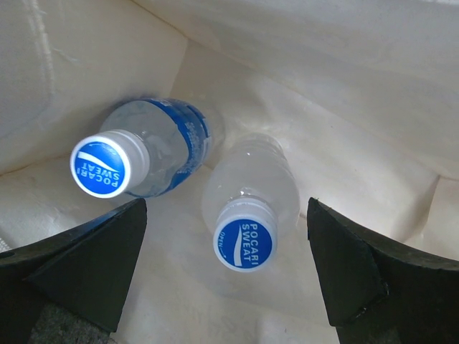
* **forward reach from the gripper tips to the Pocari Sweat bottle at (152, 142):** 2.7 centimeters.
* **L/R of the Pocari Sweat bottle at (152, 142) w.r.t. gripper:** Left.
